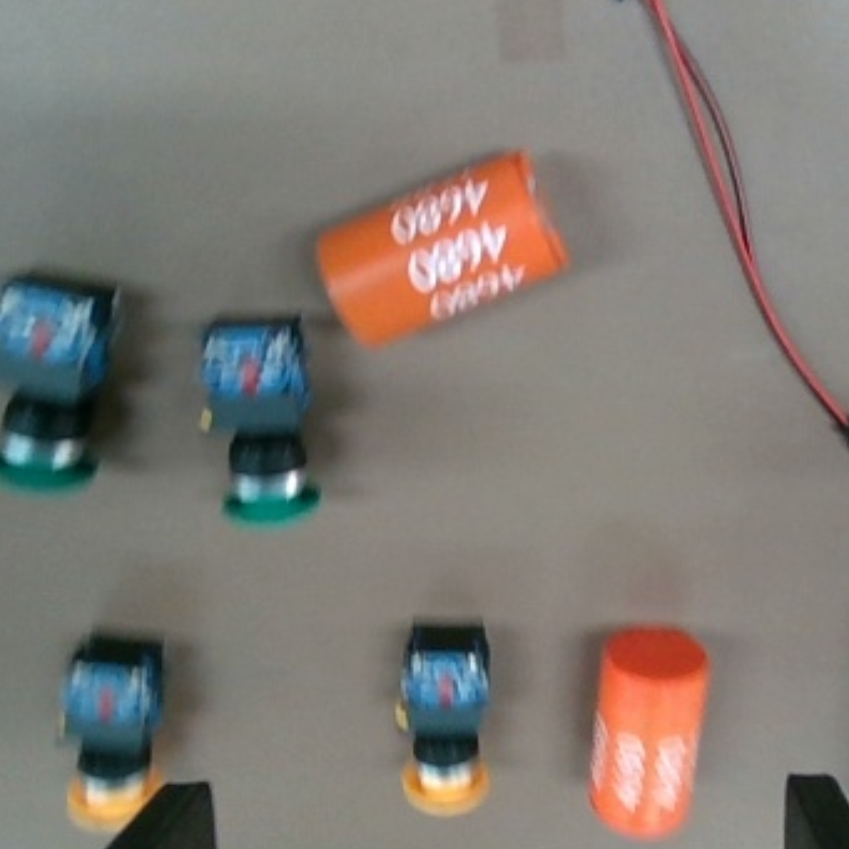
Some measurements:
**Question:** If I wanted my jaws lined up with the orange cylinder at x=469, y=237, how far would I slide sideways?
**Answer:** 0.023 m left

**Question:** Tell me the distance between the camera and the orange cylinder at x=469, y=237.
**Answer:** 0.328 m

